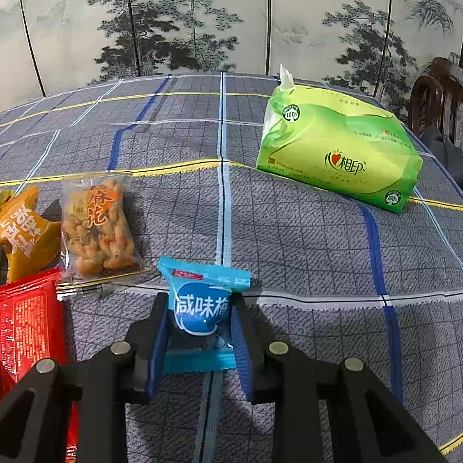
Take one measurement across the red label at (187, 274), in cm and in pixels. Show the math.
Real size ~ 1.4 cm
Opposite edges: (172, 272), (202, 277)
Size in the image = sqrt((202 - 172)**2 + (277 - 272)**2) = 30 px
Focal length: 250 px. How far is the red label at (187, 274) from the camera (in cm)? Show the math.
Distance = focal length * real size / size in the image = 250 * 1.4 / 30 = 11.7 cm
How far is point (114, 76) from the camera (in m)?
0.81
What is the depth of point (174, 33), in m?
0.69
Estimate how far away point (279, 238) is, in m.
0.15
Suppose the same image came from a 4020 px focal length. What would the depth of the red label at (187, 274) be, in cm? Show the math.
Distance = focal length * real size / size in the image = 4020 * 1.4 / 30 = 187.6 cm
